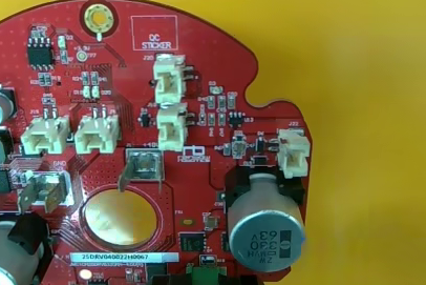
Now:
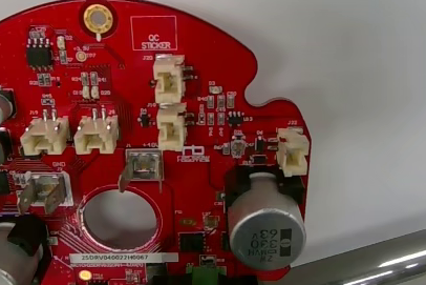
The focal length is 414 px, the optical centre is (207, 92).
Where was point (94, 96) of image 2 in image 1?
moved
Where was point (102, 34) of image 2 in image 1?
moved
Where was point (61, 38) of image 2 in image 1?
moved
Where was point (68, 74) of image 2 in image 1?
moved
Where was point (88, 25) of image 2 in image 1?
moved
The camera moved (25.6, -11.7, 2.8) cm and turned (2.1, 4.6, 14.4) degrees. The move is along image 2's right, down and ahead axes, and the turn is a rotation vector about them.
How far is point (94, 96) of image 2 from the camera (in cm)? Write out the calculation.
In image 1: it moved, so can't triangulate
Depth by eye ≈ 9.0 cm
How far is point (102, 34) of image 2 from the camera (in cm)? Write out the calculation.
In image 1: it moved, so can't triangulate
Depth by eye ≈ 8.5 cm
